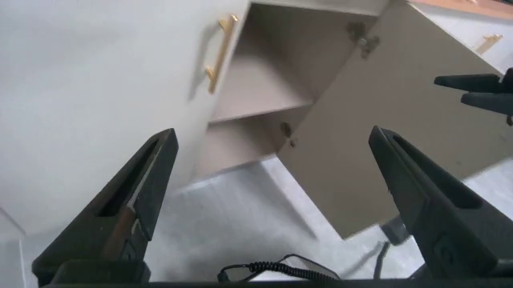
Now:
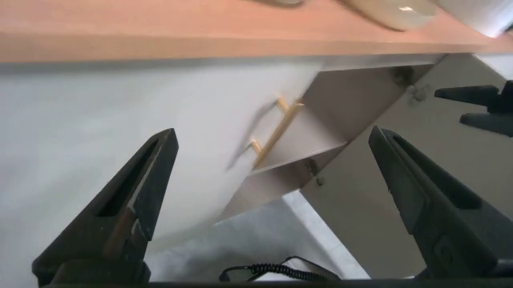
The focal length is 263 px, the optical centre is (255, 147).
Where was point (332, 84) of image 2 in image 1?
[291, 48]
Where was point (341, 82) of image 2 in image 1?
[299, 43]
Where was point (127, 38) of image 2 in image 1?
out of view
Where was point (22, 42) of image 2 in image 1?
out of view
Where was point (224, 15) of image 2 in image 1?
out of view
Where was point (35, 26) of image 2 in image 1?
out of view
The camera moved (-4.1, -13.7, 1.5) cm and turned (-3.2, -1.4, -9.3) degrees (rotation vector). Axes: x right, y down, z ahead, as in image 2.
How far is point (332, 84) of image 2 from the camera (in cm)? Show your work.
Match in image 1: (291, 48)
Lens distortion: small
With the camera's turn undone = (291, 48) rotated by (3.2, 1.4, 9.3) degrees = (316, 38)
Parallax in y = 38 - 84 = -46 px
Pixels from centre = 38 - 147 = -109 px
Depth = (focal length * move down - pixels from centre * move ahead) / parallax = (263 * (-13.7) - (-109) * 1.5) / (-46) = (-3603.1 - (-163.5)) / (-46) = -3439.6 / (-46) = 74.8 cm
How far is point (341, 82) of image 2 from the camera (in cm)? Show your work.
Match in image 1: (299, 43)
Lens distortion: small
With the camera's turn undone = (299, 43) rotated by (3.2, 1.4, 9.3) degrees = (325, 34)
Parallax in y = 34 - 82 = -48 px
Pixels from centre = 34 - 147 = -113 px
Depth = (focal length * move down - pixels from centre * move ahead) / parallax = (263 * (-13.7) - (-113) * 1.5) / (-48) = (-3603.1 - (-169.5)) / (-48) = -3433.6 / (-48) = 71.5 cm
